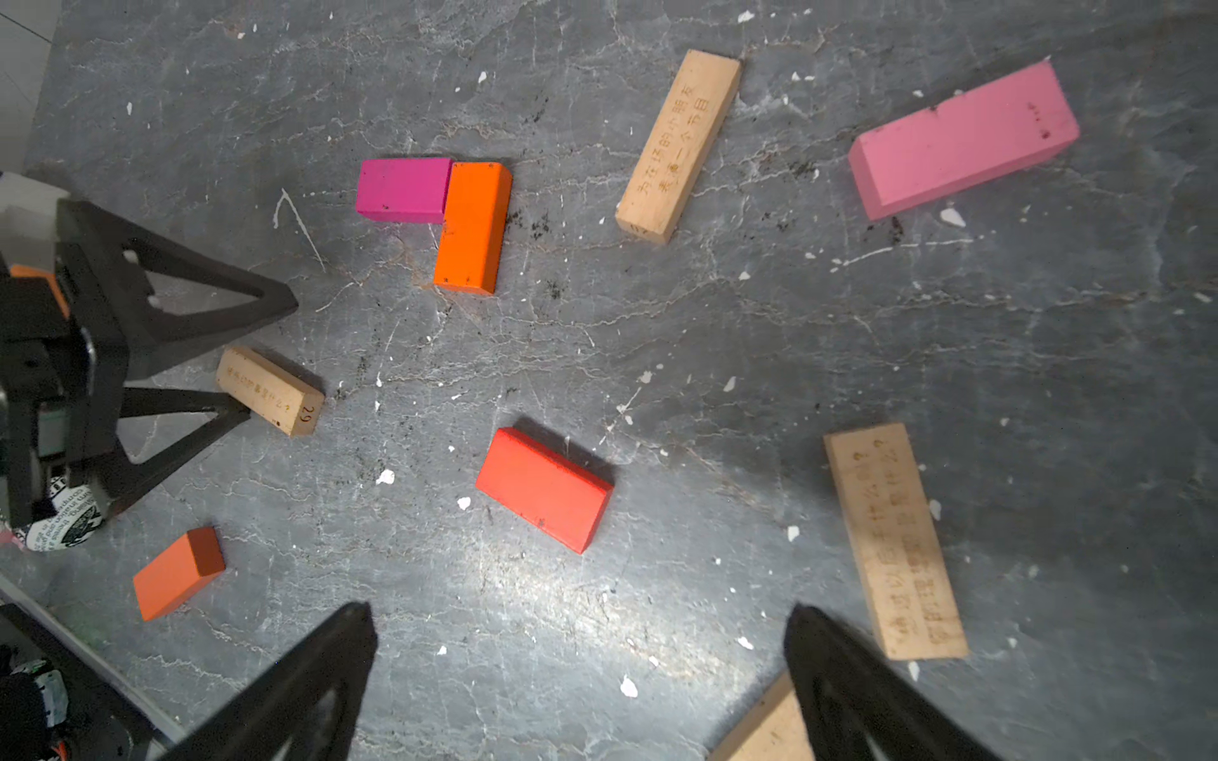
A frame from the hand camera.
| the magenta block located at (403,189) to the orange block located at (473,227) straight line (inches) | 2.0 |
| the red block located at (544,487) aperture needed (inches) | 1.3 |
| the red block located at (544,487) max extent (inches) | 2.4 |
